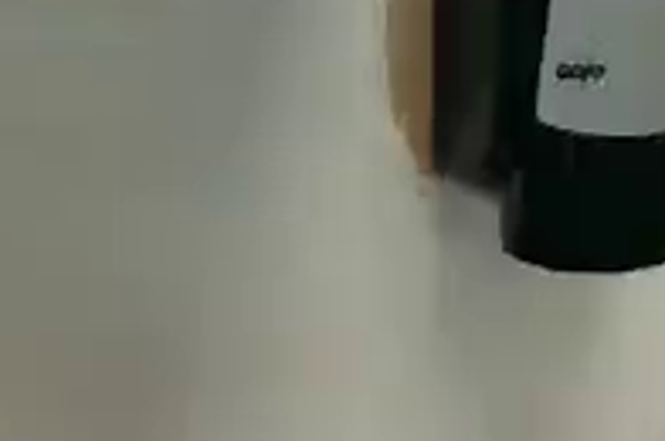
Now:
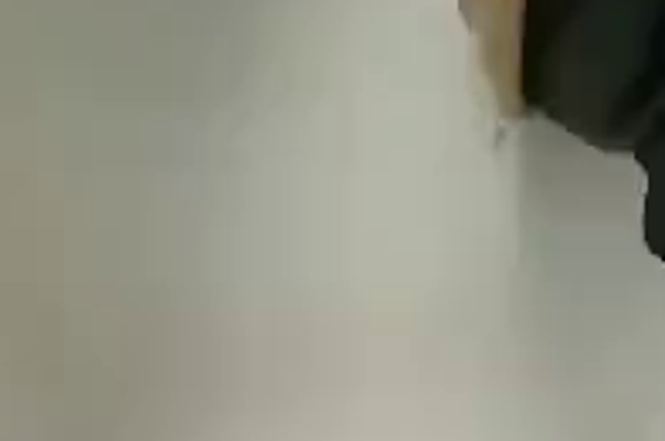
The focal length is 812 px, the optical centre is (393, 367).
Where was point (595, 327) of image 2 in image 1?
[496, 324]
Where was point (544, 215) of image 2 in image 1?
[454, 243]
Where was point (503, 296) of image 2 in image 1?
[429, 301]
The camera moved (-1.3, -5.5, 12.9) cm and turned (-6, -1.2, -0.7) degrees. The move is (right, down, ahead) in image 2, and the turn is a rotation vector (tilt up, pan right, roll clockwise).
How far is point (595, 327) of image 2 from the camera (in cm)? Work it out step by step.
Same point in image 1: (496, 324)
Lens distortion: small
Without the rotation = (496, 324) rotated by (6, 1.2, 0.7) degrees = (516, 239)
Disparity in y = 239 - 327 = -88 px
Pixels from centre = 239 - 367 = -128 px
Depth = (focal length * move down - pixels from centre * move ahead) / disparity = (812 * (-5.5) - (-128) * 12.9) / (-88) = (-4466 - (-1651.2)) / (-88) = -2814.8 / (-88) = 32.0 cm
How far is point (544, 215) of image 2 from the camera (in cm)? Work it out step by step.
Same point in image 1: (454, 243)
Lens distortion: small
Without the rotation = (454, 243) rotated by (6, 1.2, 0.7) degrees = (475, 155)
Disparity in x = 475 - 544 = -69 px
Pixels from centre = 475 - 393 = 82 px
Depth = (focal length * move right - pixels from centre * move ahead) / disparity = (812 * (-1.3) - 82 * 12.9) / (-69) = (-1055.6 - 1057.8) / (-69) = -2113.4 / (-69) = 30.6 cm
